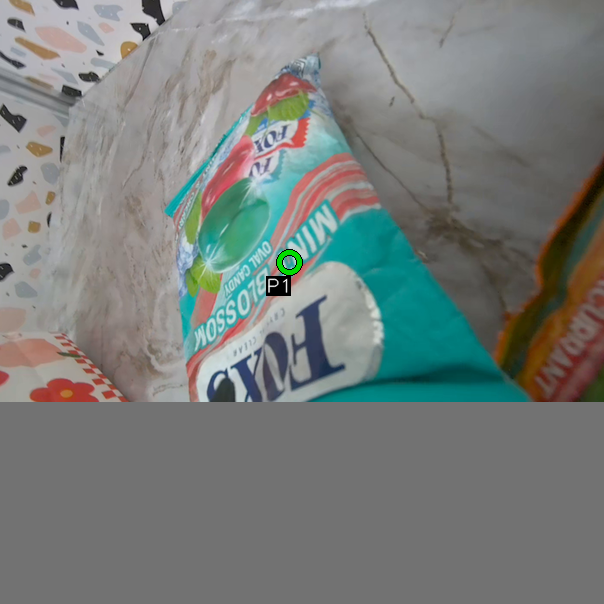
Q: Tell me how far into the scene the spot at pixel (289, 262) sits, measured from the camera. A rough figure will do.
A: Close to 99 millimeters.
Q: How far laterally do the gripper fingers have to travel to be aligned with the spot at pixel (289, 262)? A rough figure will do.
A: Something like 7 millimeters right.
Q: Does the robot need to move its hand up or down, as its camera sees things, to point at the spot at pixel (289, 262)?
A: Shift up, then it points at the spot at pixel (289, 262).
